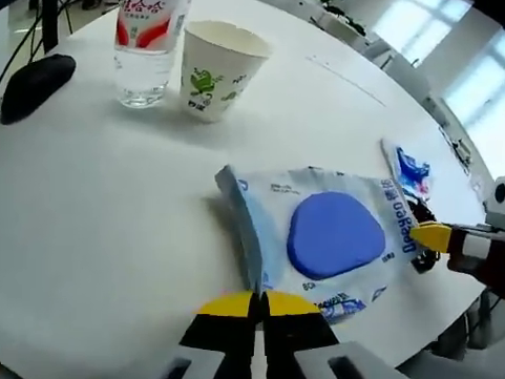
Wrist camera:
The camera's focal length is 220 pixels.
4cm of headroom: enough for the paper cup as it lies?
no

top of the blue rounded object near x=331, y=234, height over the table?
2.4cm

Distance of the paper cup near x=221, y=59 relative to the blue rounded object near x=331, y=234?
15.5cm

